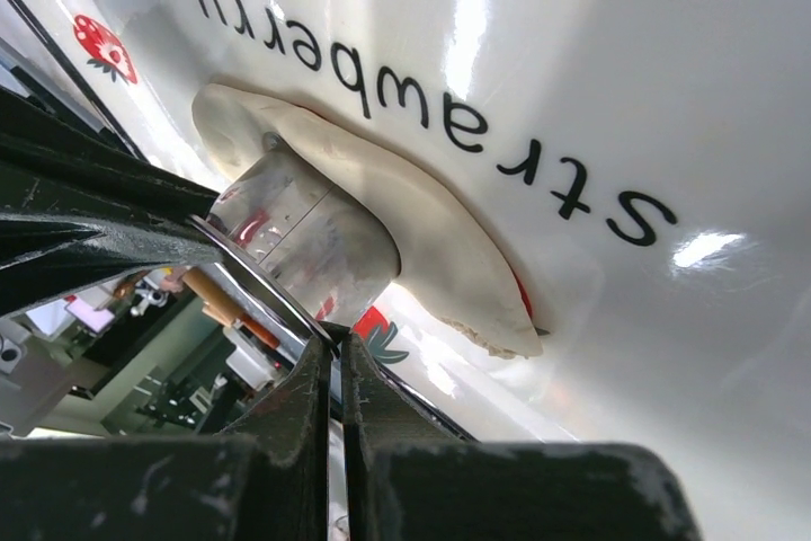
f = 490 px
Query: With respect to the gripper, is the dough located on the left or on the right?
Result: I'd say right.
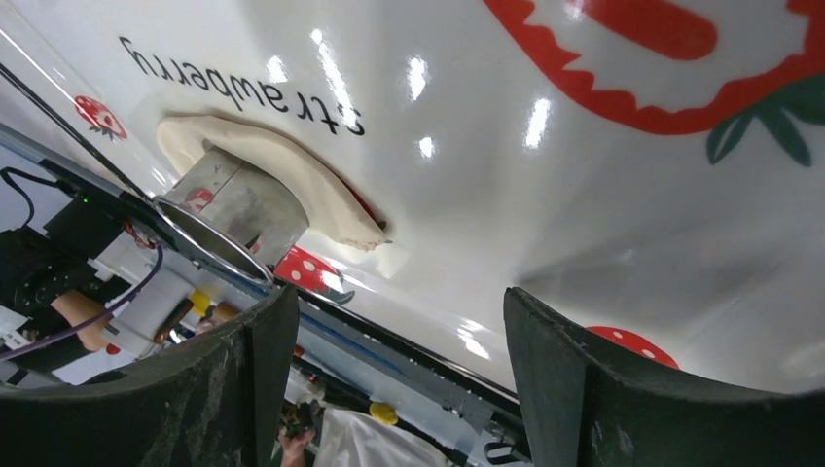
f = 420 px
Query: With respect to the gripper, is the dough located on the left or on the right?
Result: I'd say left.
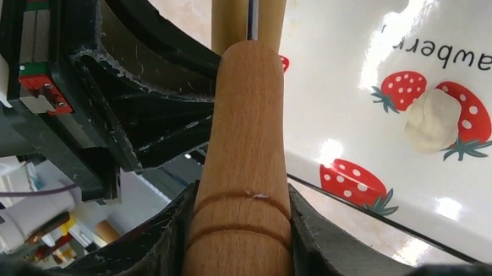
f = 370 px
Query: With respect to the gripper, is the dough located on the left or on the right?
Result: I'd say right.
